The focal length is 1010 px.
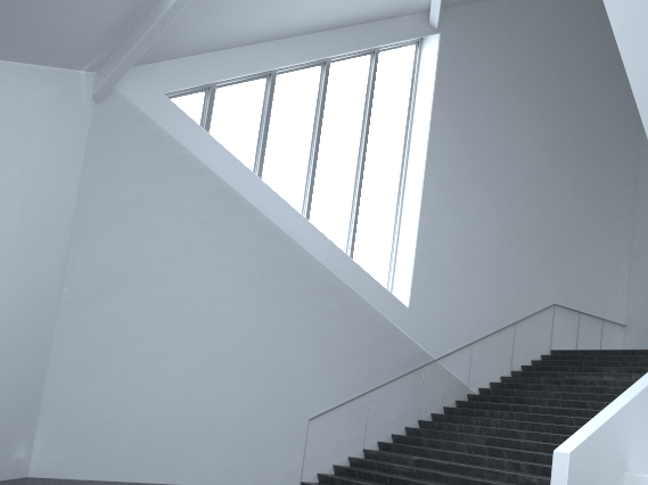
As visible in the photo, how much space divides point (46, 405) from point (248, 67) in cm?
664

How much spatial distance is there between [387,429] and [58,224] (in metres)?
8.16

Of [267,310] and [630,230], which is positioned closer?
[267,310]

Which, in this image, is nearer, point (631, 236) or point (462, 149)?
point (462, 149)

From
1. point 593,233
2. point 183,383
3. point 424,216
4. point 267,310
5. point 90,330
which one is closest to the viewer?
point 90,330

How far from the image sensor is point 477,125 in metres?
22.0

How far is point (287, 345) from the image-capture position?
17974 millimetres

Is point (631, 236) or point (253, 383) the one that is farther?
point (631, 236)

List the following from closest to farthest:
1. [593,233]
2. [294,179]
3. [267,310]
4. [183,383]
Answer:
1. [183,383]
2. [267,310]
3. [294,179]
4. [593,233]

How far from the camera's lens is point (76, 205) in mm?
15215

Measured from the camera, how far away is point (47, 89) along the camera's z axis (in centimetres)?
1357

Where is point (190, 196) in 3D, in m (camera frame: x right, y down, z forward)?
(-2.16, -0.75, 16.64)

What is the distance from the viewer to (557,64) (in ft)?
79.8

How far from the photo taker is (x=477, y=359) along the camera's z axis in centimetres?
2174

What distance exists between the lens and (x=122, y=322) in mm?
15669

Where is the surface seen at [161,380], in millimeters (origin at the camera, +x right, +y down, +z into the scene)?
(-2564, 2187, 16120)

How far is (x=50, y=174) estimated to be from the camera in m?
14.0

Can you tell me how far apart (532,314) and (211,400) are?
9.31 m

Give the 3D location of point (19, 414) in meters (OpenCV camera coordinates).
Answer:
(-4.11, 2.34, 13.95)

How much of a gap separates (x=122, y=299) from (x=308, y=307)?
12.7ft

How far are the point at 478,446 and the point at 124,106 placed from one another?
8148 mm

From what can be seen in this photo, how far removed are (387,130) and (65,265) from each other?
8.22 metres

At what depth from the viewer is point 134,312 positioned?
624 inches
